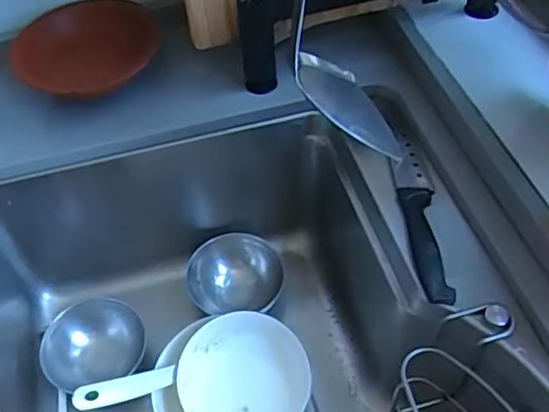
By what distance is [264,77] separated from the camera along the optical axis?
0.597m

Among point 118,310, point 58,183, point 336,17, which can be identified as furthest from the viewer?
point 58,183

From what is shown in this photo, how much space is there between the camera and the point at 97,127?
23.59 inches

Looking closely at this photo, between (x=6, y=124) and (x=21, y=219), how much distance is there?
0.137m

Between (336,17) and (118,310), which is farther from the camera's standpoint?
(118,310)

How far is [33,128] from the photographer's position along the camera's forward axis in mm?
621

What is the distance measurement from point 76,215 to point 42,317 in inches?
5.47

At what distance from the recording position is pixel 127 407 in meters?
0.608

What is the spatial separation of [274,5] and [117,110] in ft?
0.648

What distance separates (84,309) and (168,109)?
241 millimetres

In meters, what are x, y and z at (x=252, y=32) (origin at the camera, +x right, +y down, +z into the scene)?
(-0.022, -0.165, 0.557)

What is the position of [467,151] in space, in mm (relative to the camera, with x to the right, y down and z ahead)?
(189, -53, 585)

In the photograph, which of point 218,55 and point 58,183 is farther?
point 58,183

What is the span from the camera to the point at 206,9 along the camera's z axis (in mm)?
534

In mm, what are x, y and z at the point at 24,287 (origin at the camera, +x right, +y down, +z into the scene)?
(-288, 94, 645)

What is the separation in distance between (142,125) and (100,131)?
0.159ft

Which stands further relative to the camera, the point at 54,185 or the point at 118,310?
the point at 54,185

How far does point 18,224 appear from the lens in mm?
716

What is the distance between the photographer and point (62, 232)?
0.736 meters

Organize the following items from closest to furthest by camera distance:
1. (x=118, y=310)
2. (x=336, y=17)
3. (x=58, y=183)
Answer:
(x=336, y=17)
(x=118, y=310)
(x=58, y=183)

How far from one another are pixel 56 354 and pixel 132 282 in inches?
4.88

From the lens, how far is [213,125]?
1.882 ft

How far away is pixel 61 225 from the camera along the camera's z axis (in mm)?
732
